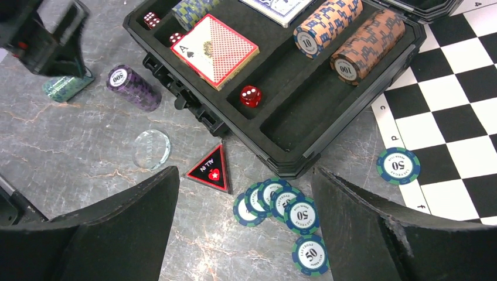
[INFO] the triangular all-in marker at (x=207, y=172) distance from the red die at (x=251, y=95): 112 millimetres.
[INFO] the triangular all-in marker at (x=207, y=172) camera distance: 315 millimetres.
[INFO] true width of the red die at (x=251, y=95): 21 millimetres.
